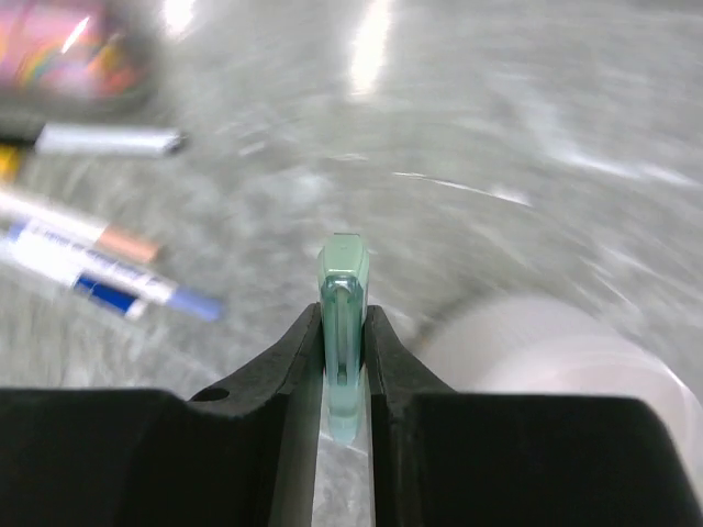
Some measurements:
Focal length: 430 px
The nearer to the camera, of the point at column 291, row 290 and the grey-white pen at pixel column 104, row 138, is the grey-white pen at pixel column 104, row 138.
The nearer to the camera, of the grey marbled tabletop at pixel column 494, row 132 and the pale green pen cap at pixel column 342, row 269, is the pale green pen cap.
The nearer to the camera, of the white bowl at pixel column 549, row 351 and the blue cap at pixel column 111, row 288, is the white bowl.
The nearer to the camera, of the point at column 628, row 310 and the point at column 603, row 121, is the point at column 603, row 121.
